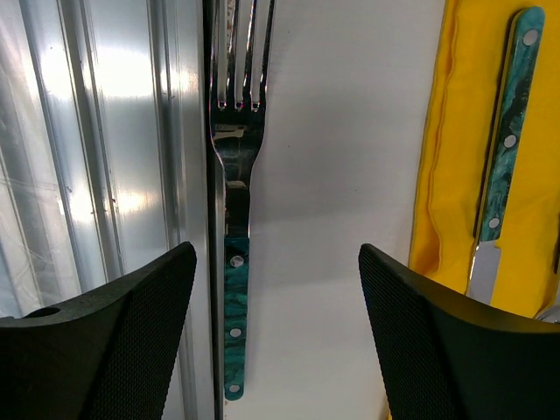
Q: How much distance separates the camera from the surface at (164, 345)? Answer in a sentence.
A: Relative to the camera, the surface at (164, 345) sits at a depth of 112 mm.
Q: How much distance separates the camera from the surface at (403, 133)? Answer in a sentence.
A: Relative to the camera, the surface at (403, 133) sits at a depth of 165 mm.
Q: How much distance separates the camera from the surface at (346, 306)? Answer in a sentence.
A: Relative to the camera, the surface at (346, 306) sits at a depth of 203 mm.
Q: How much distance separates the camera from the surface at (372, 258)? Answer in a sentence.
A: Relative to the camera, the surface at (372, 258) sits at a depth of 129 mm.
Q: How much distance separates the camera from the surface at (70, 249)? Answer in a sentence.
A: Relative to the camera, the surface at (70, 249) sits at a depth of 153 mm.
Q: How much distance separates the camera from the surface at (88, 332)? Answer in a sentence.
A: Relative to the camera, the surface at (88, 332) sits at a depth of 69 mm.
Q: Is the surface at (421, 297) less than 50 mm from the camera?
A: no
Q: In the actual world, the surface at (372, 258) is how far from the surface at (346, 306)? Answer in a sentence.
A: The estimated distance from the surface at (346, 306) to the surface at (372, 258) is 83 mm.
